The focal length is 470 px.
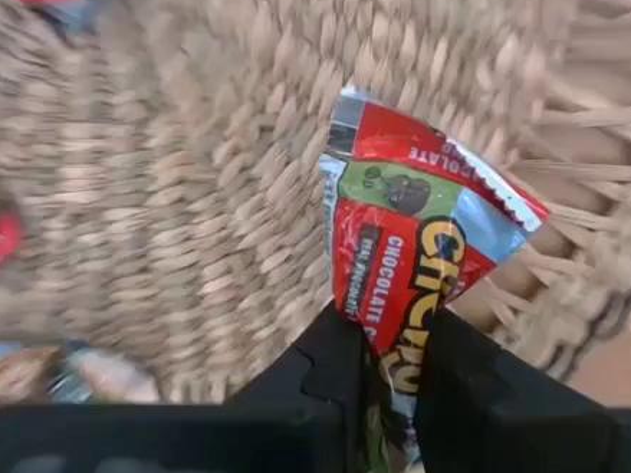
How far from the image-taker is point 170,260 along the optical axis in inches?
5.78

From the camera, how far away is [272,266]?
0.473ft

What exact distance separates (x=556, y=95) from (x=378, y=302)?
0.08 meters

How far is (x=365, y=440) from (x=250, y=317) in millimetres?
72

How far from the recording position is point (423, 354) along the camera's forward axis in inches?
3.28

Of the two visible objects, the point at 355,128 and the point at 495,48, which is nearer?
the point at 355,128

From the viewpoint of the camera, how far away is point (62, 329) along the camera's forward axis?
160 millimetres

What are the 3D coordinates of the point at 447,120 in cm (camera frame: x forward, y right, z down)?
(12.6, 3.7, -3.2)

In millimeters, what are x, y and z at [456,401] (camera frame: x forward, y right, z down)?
(68, 21, 25)

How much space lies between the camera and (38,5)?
12.7 centimetres

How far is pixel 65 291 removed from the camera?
15.5 centimetres

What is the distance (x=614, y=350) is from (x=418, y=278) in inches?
4.32

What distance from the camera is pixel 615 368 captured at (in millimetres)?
150

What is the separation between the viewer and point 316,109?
12.9 centimetres

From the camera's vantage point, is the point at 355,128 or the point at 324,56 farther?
the point at 324,56

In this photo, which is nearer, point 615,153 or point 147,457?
point 147,457

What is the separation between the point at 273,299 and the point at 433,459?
0.257 ft

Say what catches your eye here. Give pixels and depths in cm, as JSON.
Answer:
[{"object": "red chocolate bar", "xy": [407, 252], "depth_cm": 8.1}]
